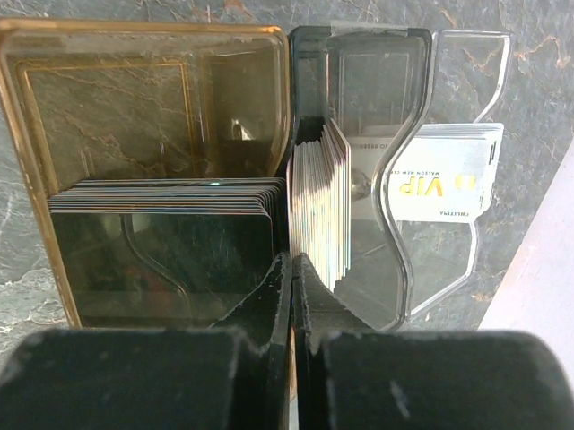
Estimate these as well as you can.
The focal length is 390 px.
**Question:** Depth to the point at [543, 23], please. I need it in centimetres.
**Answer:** 36.6 centimetres, roughly.

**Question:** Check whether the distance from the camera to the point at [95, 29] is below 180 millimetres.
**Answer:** Yes.

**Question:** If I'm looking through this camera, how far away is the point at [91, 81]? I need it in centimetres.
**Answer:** Somewhere near 15.3 centimetres.

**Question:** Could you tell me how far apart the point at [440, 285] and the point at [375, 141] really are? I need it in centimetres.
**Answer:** Just about 11.3 centimetres.

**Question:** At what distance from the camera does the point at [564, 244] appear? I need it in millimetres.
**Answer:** Somewhere near 499 millimetres.

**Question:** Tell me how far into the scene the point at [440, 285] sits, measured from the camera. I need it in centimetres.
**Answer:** It's about 26.4 centimetres away.

